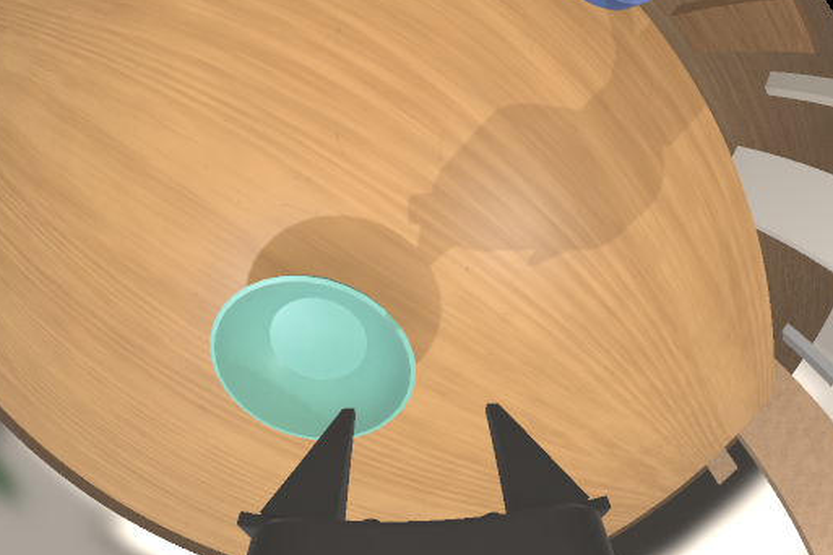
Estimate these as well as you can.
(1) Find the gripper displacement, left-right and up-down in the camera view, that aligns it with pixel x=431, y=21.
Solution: 0.6 centimeters right, 17.7 centimeters up
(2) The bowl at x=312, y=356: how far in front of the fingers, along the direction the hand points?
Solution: roughly 7.0 centimeters
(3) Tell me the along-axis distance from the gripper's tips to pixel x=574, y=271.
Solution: roughly 8.0 centimeters
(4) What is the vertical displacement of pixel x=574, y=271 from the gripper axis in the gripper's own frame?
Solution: 3.6 centimeters up
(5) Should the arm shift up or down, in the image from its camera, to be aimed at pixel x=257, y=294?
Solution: up
